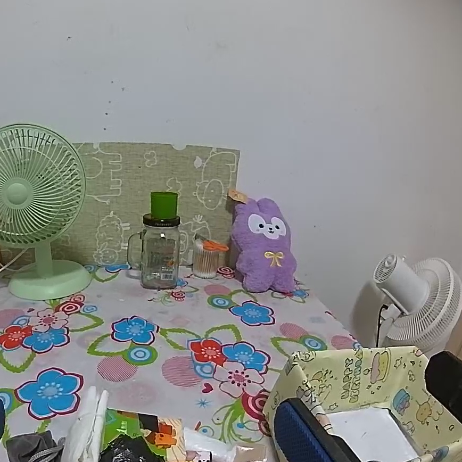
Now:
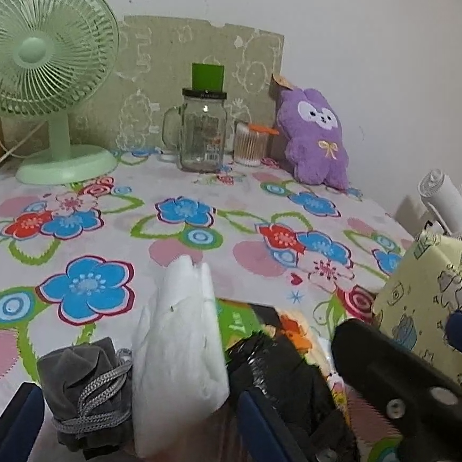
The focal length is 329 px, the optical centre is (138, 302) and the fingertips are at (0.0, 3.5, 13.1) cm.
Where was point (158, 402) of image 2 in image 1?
out of view
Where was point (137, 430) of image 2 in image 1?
out of view
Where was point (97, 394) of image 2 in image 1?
out of view
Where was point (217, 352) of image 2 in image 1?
[95, 444]
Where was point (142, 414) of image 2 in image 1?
out of view
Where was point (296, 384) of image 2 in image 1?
out of view
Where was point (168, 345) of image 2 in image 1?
[72, 438]
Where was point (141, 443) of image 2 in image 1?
out of view
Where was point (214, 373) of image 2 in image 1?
[91, 456]
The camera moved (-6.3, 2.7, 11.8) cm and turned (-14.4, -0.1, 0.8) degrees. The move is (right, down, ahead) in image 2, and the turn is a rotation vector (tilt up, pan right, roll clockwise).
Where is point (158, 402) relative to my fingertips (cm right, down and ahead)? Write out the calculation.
In image 1: out of view, so can't triangulate
Depth ≈ 13.5 cm
Right of the camera = (x - centre x) * depth / focal length = (158 - 138) * 13.5 / 329 = 0.8 cm
Down from the camera = (y - centre y) * depth / focal length = (402 - 302) * 13.5 / 329 = 4.1 cm
From the fingertips = (right, down, depth) - fingertips = (0.8, 4.1, 13.5) - (0.0, 3.5, 13.1) = (0.8, 0.6, 0.4) cm
Between the fingers? yes
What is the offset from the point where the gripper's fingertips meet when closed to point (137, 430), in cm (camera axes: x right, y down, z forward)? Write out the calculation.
In image 1: out of view, so can't triangulate
Depth ≈ 15.1 cm
Right of the camera ≈ -0.1 cm
Down from the camera ≈ 6.2 cm
From the fingertips = (right, down, depth) - fingertips = (-0.1, 6.2, 15.1) - (0.0, 3.5, 13.1) = (-0.1, 2.7, 2.0) cm
Between the fingers? no
